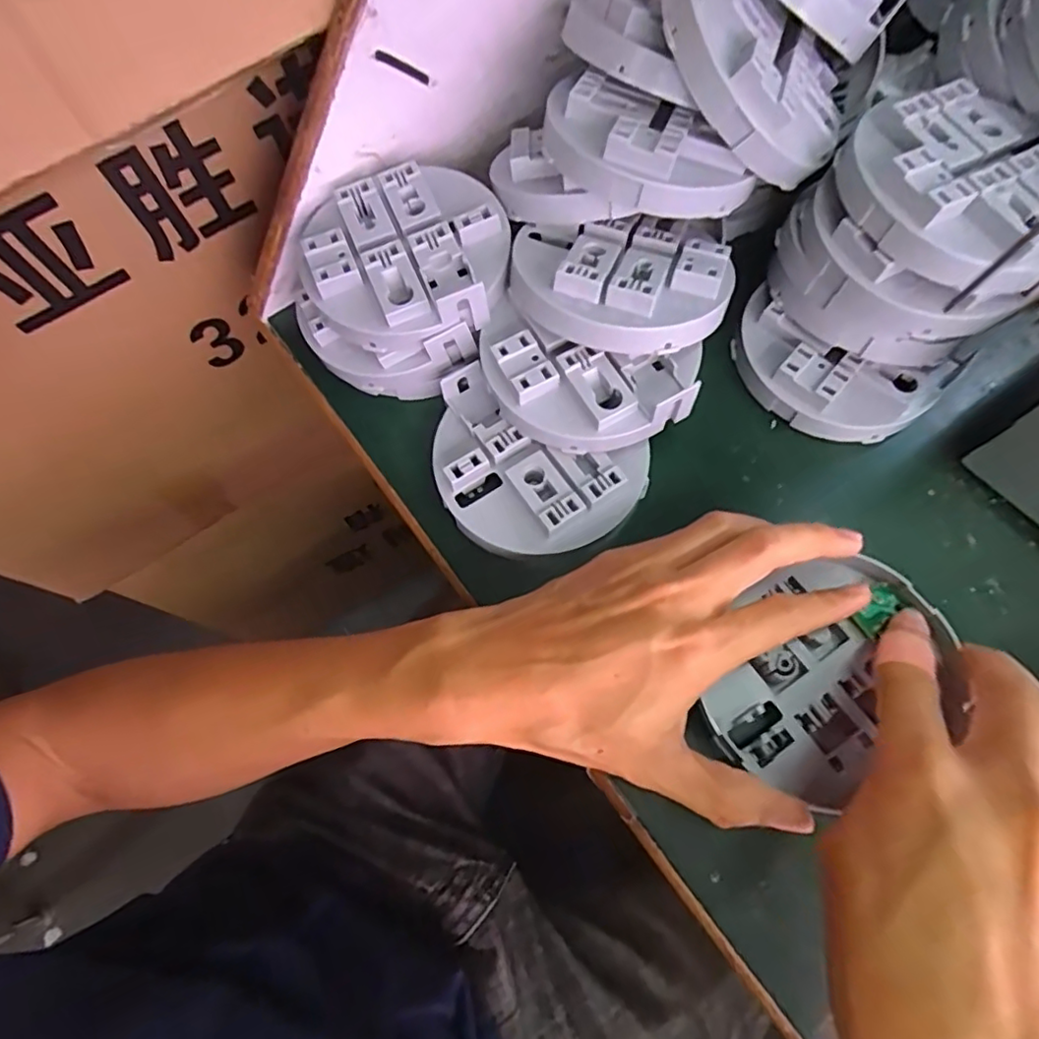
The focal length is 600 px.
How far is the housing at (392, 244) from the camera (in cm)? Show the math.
Edges: (299, 252), (510, 252)
Physical size ≈ 10.3 cm
Size in the image = 510 - 299 = 211 px
Distance = focal length × physical size / size in the image = 600 × 10.3 / 211 = 29.3 cm
